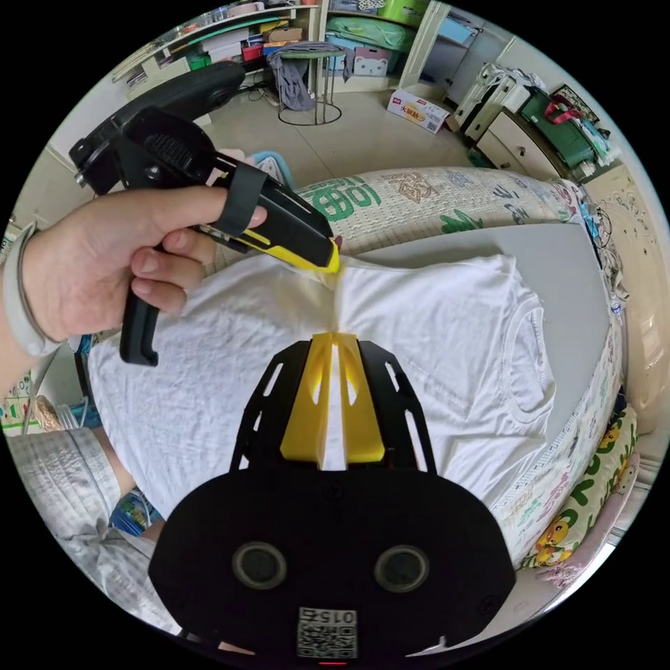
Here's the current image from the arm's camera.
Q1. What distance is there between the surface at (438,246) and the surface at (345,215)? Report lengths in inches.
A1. 5 in

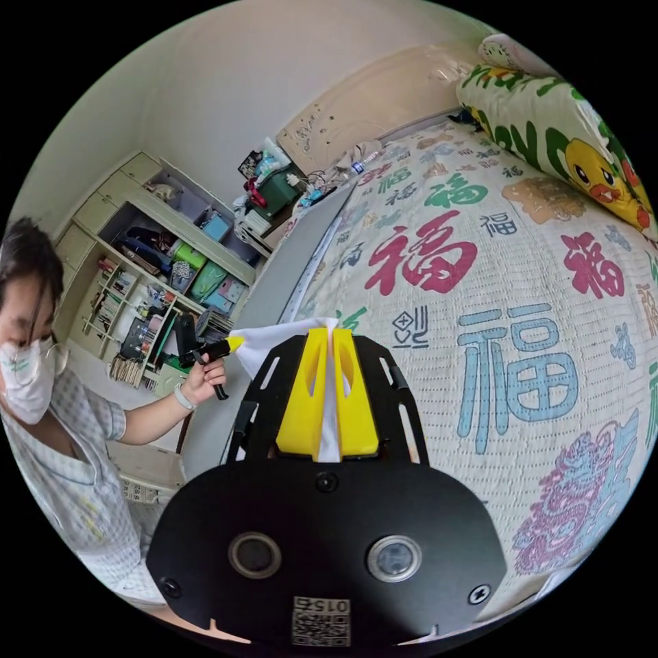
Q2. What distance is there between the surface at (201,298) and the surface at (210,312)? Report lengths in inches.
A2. 24 in

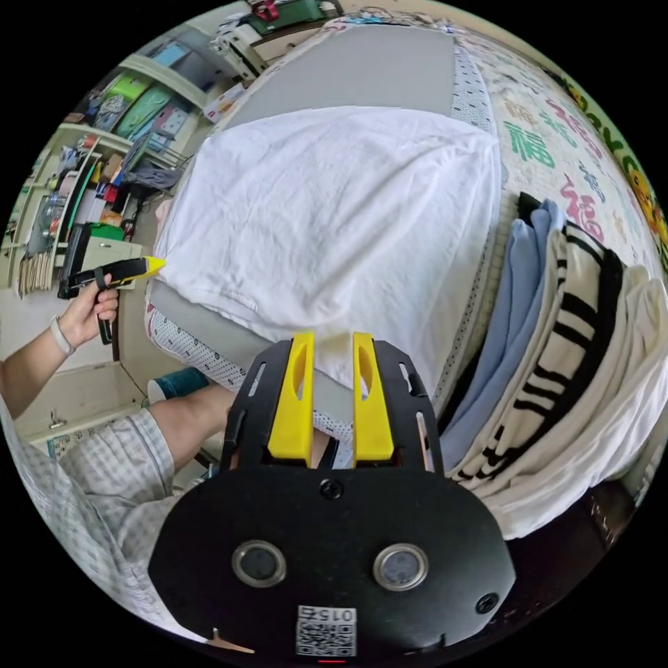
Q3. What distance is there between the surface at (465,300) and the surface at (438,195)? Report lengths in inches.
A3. 4 in

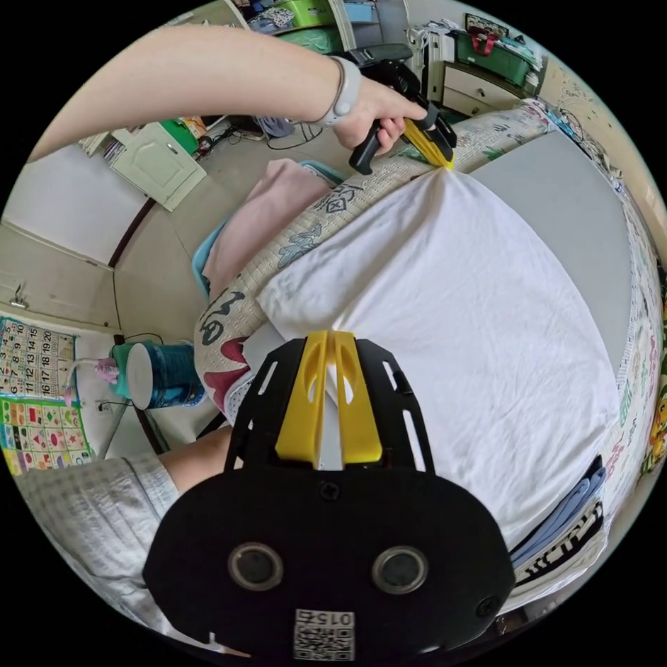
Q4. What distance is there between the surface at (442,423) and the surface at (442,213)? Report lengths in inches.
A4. 8 in

